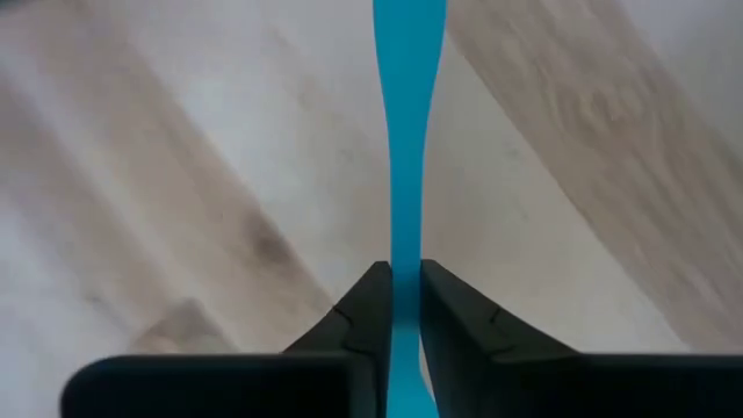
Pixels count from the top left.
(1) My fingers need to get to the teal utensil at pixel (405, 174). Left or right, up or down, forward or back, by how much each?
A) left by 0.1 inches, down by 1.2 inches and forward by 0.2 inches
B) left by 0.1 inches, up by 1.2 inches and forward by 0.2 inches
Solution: B
